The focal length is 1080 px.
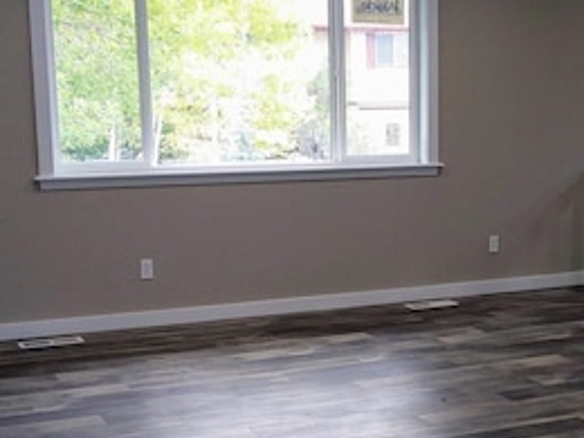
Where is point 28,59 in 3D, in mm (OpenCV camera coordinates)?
(-1467, -891, 6332)

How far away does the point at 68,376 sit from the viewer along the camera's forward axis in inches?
217

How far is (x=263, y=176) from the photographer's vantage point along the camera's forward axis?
6.86 meters

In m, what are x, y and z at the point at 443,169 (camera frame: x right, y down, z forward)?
(1.04, -0.34, 7.32)

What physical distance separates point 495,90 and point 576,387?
2.94 meters

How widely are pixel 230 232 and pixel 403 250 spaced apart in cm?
122

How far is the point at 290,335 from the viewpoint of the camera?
6297mm

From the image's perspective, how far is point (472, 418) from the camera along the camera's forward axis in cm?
457

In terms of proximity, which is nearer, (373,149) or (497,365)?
(497,365)

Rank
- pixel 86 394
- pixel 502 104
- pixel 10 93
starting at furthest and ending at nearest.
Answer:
pixel 502 104 → pixel 10 93 → pixel 86 394

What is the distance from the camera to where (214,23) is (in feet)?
22.3

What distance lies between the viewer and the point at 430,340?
20.0 feet

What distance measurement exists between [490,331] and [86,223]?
2461mm

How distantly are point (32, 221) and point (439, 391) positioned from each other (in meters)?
2.70

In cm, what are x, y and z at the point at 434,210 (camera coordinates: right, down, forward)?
(98, -6, 733)

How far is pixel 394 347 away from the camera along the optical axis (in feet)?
19.5

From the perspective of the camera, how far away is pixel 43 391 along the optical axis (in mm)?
5233

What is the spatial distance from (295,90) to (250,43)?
0.41 meters

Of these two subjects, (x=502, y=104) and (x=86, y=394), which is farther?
(x=502, y=104)

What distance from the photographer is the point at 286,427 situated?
4.55 metres

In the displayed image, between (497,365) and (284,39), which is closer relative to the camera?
(497,365)

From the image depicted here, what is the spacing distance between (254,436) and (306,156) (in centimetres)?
297

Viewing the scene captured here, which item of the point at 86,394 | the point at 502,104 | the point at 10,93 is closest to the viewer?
the point at 86,394
